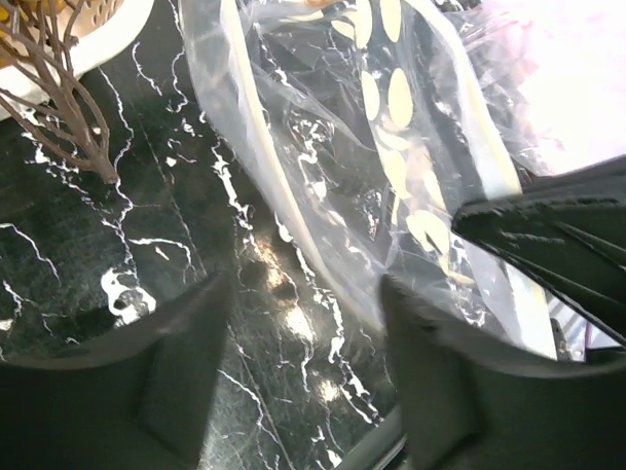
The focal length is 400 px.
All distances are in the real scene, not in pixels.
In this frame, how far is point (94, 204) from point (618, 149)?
60.3 centimetres

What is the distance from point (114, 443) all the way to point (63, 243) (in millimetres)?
205

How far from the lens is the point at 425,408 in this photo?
0.10 meters

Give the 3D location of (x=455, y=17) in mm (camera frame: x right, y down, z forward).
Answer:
(164, -248, 455)

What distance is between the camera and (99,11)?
0.21 metres

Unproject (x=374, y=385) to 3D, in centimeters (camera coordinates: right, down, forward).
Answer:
(5.2, 12.7, 33.9)

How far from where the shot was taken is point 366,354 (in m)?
0.34

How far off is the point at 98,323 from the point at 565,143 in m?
0.48

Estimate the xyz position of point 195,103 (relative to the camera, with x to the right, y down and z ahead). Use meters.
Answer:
(-0.087, -0.098, 0.296)

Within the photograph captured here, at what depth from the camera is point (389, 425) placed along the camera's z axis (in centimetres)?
33.9

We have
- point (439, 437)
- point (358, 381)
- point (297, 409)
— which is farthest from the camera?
point (358, 381)

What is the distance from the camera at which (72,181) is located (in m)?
0.24

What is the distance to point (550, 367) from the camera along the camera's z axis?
0.07m

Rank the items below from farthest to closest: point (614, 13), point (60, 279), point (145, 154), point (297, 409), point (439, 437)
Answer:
point (614, 13) > point (297, 409) > point (145, 154) > point (60, 279) > point (439, 437)

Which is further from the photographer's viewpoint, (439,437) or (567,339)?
(567,339)

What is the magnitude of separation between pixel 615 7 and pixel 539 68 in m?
0.18

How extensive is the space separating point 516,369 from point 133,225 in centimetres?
24.4

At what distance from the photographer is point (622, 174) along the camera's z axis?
0.13 metres

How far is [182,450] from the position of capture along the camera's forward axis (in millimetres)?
99

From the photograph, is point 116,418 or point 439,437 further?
point 439,437

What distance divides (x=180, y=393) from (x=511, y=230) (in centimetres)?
12.7

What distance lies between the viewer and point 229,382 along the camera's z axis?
0.896 ft

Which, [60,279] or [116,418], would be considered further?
[60,279]
